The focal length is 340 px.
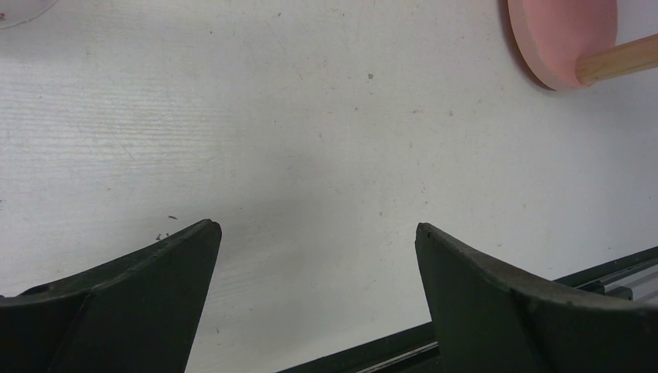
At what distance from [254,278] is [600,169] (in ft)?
1.530

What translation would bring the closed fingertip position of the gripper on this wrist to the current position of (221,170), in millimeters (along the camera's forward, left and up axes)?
(77, 66, 30)

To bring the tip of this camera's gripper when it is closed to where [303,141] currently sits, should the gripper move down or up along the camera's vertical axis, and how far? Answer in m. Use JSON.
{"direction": "up", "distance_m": 0.053}

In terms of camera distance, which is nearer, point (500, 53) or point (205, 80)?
point (205, 80)

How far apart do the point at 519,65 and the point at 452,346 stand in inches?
14.16

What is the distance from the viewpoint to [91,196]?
0.194m

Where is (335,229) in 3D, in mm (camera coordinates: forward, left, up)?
(266, -7, -31)

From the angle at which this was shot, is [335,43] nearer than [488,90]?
Yes

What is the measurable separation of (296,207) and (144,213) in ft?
0.330

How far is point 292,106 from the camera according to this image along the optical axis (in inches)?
9.77

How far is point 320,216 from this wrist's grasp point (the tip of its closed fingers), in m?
0.110

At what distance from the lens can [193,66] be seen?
8.56 inches

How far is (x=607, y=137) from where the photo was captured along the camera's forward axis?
444mm

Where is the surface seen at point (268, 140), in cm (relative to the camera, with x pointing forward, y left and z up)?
(24.1, 4.2, 3.6)

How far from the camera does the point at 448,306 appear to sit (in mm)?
108

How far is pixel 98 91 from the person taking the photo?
0.639 feet

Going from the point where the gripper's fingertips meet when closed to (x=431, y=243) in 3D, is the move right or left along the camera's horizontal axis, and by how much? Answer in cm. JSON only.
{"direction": "right", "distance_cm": 4.4}

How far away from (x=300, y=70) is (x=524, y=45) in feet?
0.797

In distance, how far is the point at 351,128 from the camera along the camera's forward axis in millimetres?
270

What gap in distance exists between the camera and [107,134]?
197 millimetres

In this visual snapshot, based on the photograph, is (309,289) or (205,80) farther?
(309,289)

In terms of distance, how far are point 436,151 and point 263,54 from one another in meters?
0.174

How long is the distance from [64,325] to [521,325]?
9.0 centimetres

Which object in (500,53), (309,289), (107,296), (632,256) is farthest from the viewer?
(632,256)

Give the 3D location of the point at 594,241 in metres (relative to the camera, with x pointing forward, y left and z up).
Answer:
(0.435, -0.351, -0.066)

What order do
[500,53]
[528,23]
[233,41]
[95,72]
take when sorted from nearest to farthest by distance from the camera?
1. [95,72]
2. [233,41]
3. [528,23]
4. [500,53]

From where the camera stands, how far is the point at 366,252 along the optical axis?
10.98 inches
